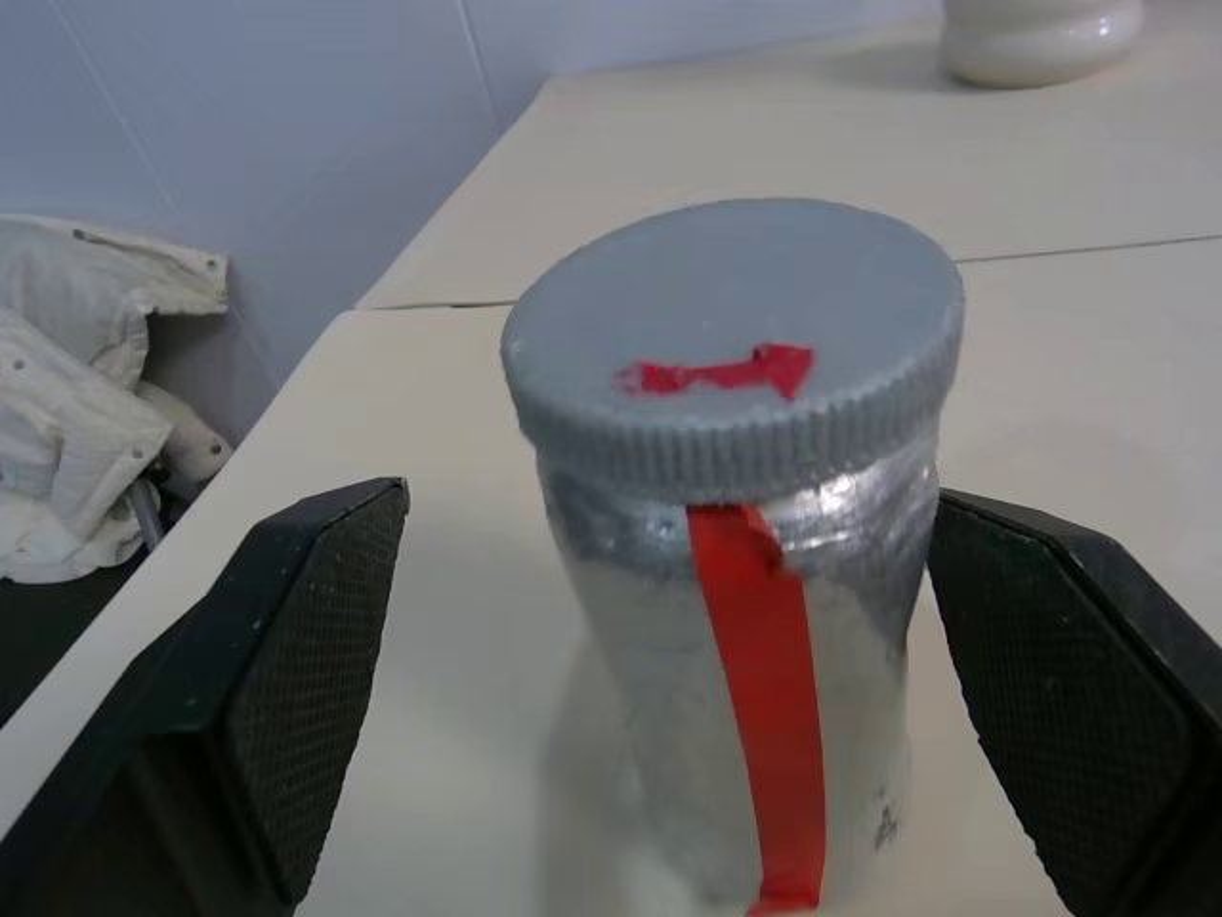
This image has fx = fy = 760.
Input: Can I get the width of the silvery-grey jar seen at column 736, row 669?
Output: Approximately 0.04 meters.
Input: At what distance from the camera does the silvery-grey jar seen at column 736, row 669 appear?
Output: Estimated at 0.08 meters.
